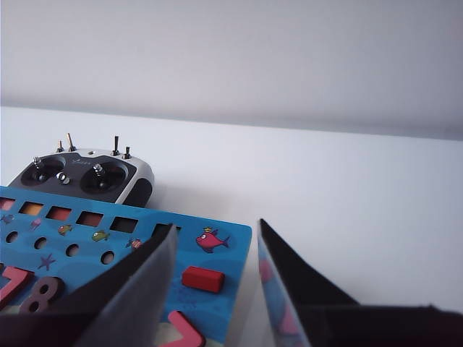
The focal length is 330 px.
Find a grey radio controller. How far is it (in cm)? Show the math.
Pixel: (83, 177)
Edges: (36, 157), (154, 175)
Apparent span = sqrt((154 - 36)^2 + (175 - 157)^2) = 119 px
True span ≈ 14.8 cm
Depth = focal length * true span / apparent span = 330 * 14.8 / 119 = 41.0 cm
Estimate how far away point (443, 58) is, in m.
0.435
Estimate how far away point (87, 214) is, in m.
0.325
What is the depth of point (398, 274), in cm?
31.1
